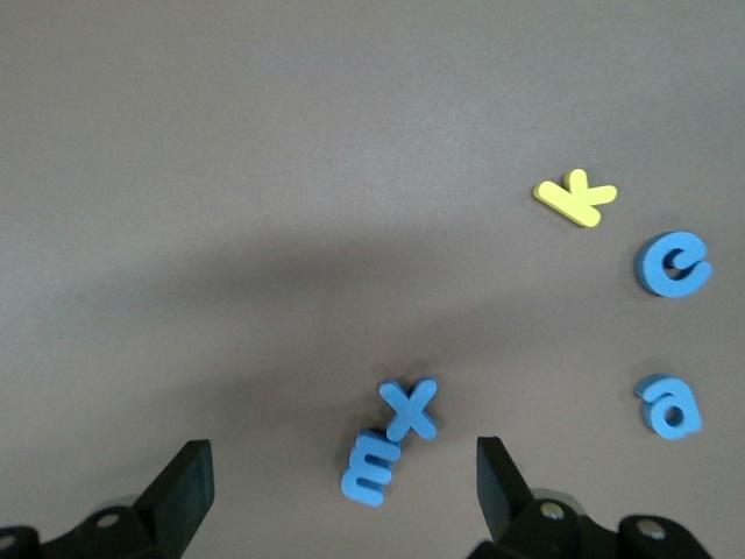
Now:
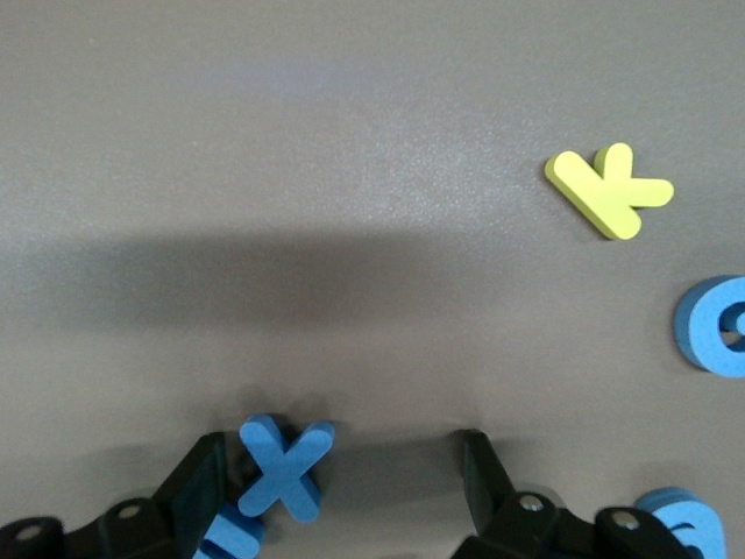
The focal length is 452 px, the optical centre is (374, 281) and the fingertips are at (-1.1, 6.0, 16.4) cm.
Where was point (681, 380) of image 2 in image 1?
[648, 305]
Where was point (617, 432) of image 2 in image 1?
[611, 346]
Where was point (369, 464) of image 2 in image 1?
[457, 398]
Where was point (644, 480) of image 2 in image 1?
[636, 372]
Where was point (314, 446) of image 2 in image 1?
[426, 390]
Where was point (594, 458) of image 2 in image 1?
[599, 365]
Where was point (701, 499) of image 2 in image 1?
[675, 376]
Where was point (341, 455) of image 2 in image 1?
[442, 394]
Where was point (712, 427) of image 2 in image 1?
[675, 330]
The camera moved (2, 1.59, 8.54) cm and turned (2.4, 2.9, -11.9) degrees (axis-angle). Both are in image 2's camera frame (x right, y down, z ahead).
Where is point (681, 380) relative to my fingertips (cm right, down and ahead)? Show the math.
In image 1: (648, 305)
Lens distortion: small
Corrected for the turn = (648, 305) rotated by (-2.4, -2.9, 11.9) degrees = (607, 375)
Parallax in x = 607 - 681 = -74 px
Pixels from centre = 607 - 374 = 233 px
Depth = (focal length * move right - pixels from centre * move ahead) / parallax = (452 * 2 - 233 * 8.54) / (-74) = (904 - 1989.82) / (-74) = -1085.82 / (-74) = 14.7 cm
Right of the camera = (x - centre x) * depth / focal length = (681 - 374) * 14.7 / 452 = 10.0 cm
Down from the camera = (y - centre y) * depth / focal length = (380 - 281) * 14.7 / 452 = 3.2 cm
From the fingertips = (right, down, depth) - fingertips = (10.0, 3.2, 14.7) - (-1.1, 6.0, 16.4) = (11.1, -2.8, -1.7) cm
If I closed now, would that point be between the fingertips? no
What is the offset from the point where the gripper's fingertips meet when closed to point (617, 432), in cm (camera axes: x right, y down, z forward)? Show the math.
In image 1: (611, 346)
Lens distortion: small
Corrected for the turn = (611, 346) rotated by (-2.4, -2.9, 11.9) degrees = (565, 408)
Parallax in x = 565 - 617 = -52 px
Pixels from centre = 565 - 374 = 191 px
Depth = (focal length * move right - pixels from centre * move ahead) / parallax = (452 * 2 - 191 * 8.54) / (-52) = (904 - 1631.14) / (-52) = -727.14 / (-52) = 14.0 cm
Right of the camera = (x - centre x) * depth / focal length = (617 - 374) * 14.0 / 452 = 7.5 cm
Down from the camera = (y - centre y) * depth / focal length = (432 - 281) * 14.0 / 452 = 4.7 cm
From the fingertips = (right, down, depth) - fingertips = (7.5, 4.7, 14.0) - (-1.1, 6.0, 16.4) = (8.6, -1.3, -2.4) cm
If I closed now, would that point be between the fingertips? no
